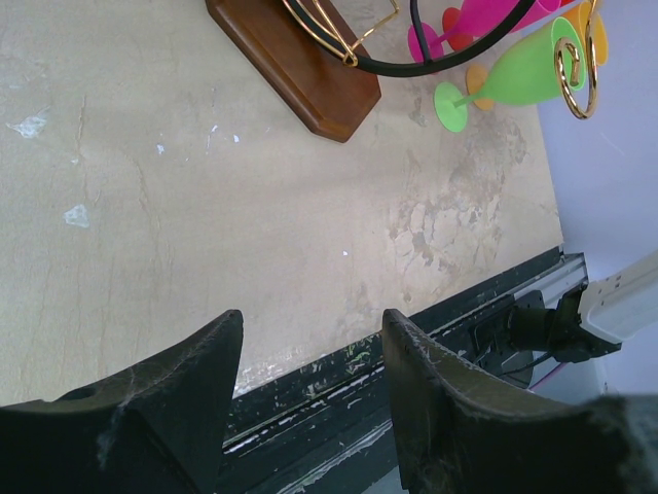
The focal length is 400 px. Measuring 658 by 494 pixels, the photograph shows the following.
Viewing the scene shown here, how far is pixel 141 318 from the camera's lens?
1.034 feet

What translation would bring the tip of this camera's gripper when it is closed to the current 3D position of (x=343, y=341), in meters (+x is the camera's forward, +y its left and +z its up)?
(0.285, -0.019, -0.073)

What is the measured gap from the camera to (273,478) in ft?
1.196

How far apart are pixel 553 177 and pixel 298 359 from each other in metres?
0.656

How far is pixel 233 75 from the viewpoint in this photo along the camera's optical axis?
1.252 feet

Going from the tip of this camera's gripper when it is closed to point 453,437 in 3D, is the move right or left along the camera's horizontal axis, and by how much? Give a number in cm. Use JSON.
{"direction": "right", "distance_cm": 2.8}

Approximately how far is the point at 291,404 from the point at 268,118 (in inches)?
11.16

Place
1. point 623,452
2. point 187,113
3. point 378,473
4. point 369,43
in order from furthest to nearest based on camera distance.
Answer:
point 369,43 → point 378,473 → point 187,113 → point 623,452

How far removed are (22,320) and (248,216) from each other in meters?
0.188

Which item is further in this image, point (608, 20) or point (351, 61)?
point (608, 20)

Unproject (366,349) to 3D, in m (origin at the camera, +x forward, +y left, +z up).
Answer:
(0.451, -0.036, -0.111)

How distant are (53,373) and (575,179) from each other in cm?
84.4

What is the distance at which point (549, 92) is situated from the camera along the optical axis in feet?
1.503

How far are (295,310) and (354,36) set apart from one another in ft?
1.063

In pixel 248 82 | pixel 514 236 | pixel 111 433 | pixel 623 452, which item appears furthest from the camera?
pixel 514 236

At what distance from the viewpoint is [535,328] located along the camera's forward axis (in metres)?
0.562

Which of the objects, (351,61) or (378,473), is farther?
(378,473)

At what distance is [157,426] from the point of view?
7.4cm

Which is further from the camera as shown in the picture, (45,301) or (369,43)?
(369,43)

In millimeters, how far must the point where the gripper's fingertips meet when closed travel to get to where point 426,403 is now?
71

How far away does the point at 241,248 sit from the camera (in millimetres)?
370

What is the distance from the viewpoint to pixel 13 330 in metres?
0.268

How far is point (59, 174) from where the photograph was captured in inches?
11.43

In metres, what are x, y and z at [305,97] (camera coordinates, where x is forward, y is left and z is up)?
(0.410, 0.029, 0.157)

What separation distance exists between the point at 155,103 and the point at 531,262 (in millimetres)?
621

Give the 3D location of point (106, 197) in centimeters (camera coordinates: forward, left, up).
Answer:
(30.8, 17.7, 4.1)

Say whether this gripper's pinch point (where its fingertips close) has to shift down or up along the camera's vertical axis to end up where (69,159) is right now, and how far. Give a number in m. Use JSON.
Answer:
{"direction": "up", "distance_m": 0.093}
